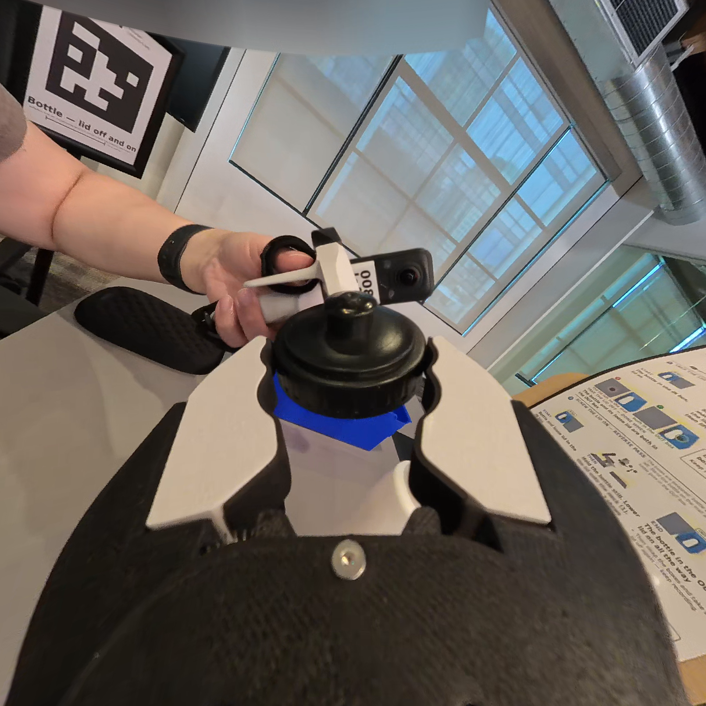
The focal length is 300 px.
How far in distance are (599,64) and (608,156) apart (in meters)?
1.199

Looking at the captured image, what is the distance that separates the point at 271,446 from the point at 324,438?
17.26 inches

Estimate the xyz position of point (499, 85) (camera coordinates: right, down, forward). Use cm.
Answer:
(121.2, -220.5, 244.5)

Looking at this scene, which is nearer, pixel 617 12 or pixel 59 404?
pixel 59 404

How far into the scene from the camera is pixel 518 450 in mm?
75

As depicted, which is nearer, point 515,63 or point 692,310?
point 515,63

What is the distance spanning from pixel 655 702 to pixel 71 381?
436mm

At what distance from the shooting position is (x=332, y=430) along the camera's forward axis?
0.494 meters

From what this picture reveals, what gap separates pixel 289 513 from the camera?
0.350 metres

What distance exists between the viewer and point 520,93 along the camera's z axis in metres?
2.490

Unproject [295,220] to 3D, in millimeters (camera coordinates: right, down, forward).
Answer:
(-518, -1196, 2664)

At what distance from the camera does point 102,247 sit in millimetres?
319

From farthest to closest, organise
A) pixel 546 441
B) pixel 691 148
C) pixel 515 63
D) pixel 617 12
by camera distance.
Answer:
pixel 515 63, pixel 691 148, pixel 617 12, pixel 546 441

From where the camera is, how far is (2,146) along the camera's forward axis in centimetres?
26.7

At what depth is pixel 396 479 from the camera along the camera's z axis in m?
0.213

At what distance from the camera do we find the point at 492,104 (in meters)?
2.499

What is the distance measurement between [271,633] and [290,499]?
0.358m

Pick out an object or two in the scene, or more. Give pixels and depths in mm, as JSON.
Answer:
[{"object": "black lid", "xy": [348, 361], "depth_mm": 112}]
